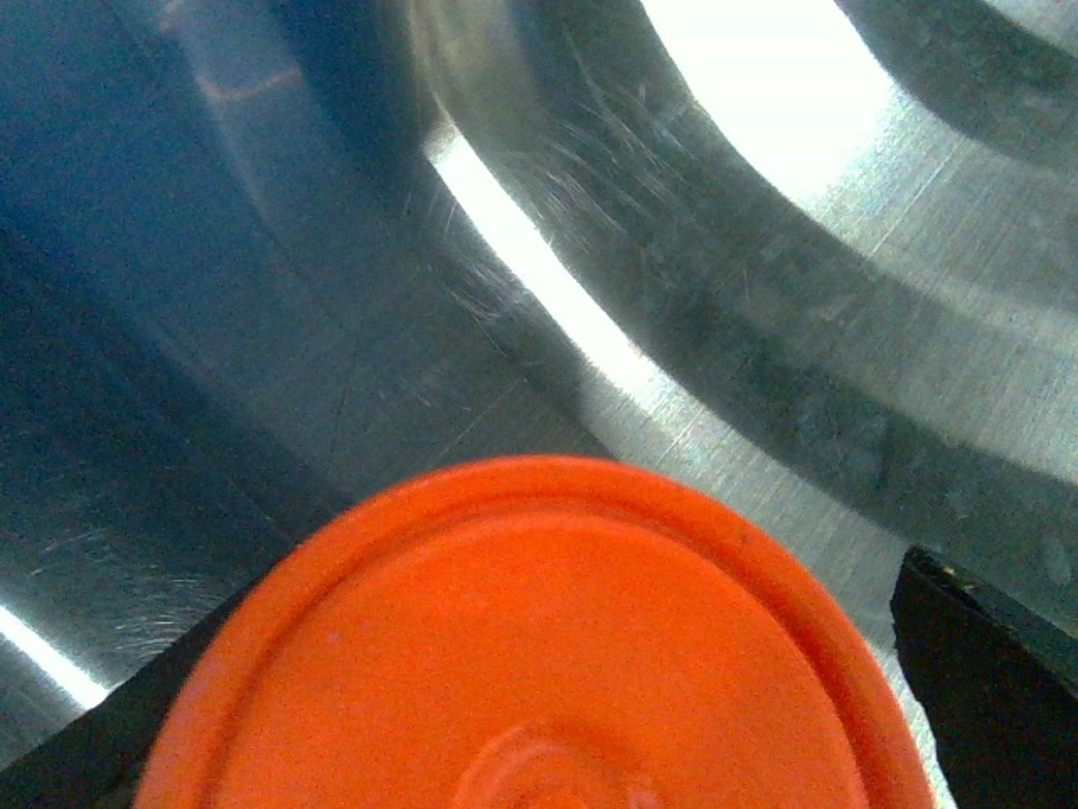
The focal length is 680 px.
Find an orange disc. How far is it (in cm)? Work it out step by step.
Location: (522, 632)
Edges: (221, 632), (856, 632)
Size in pixels = 856 - 221 = 635 px
Physical size ≈ 6.0 cm
Distance from the camera = focal length * physical size / size in pixels = 680 * 6.0 / 635 = 6.4 cm
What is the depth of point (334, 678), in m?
0.06
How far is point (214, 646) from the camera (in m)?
0.06
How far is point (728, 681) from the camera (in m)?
0.06
